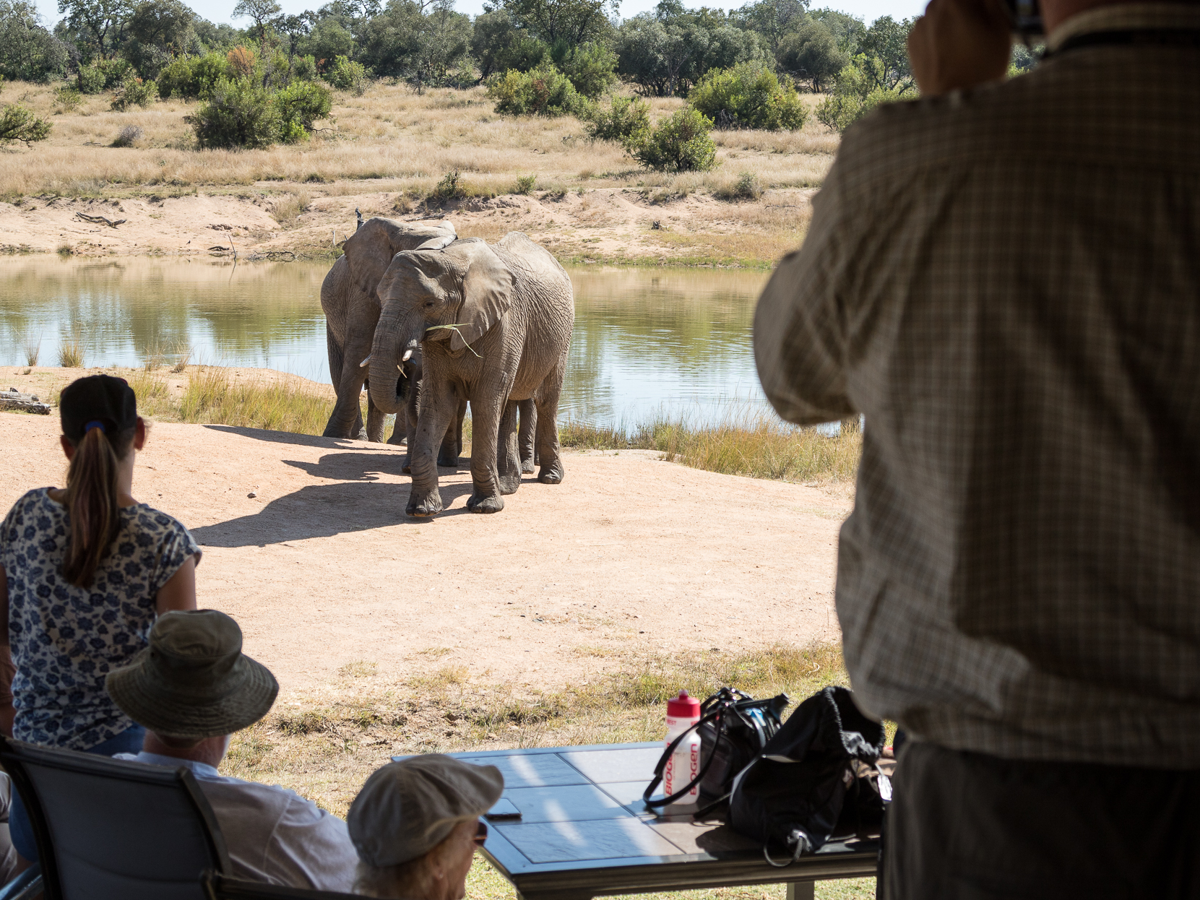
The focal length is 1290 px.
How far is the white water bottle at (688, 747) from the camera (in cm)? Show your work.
Edges: (683, 689), (680, 812)
Physical size ≈ 30.8 cm
Apparent size = √((683 - 680)² + (812 - 689)²) = 123 px
Depth = focal length · physical size / apparent size = 1290 · 30.8 / 123 = 323.0 cm
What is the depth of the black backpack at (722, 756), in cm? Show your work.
Edges: (743, 692), (651, 808)
Physical size ≈ 37.0 cm
Apparent size = √((743 - 651)² + (808 - 692)²) = 148 px
Depth = focal length · physical size / apparent size = 1290 · 37.0 / 148 = 322.5 cm
